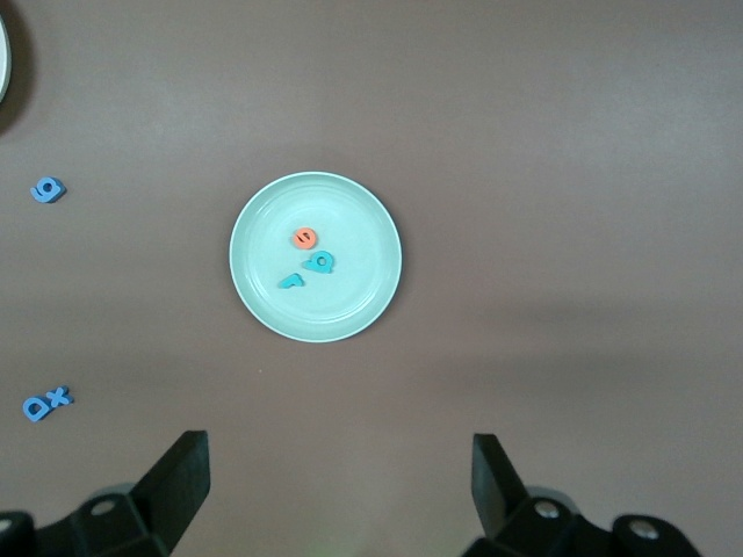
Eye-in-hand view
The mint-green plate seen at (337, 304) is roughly eight inches across.
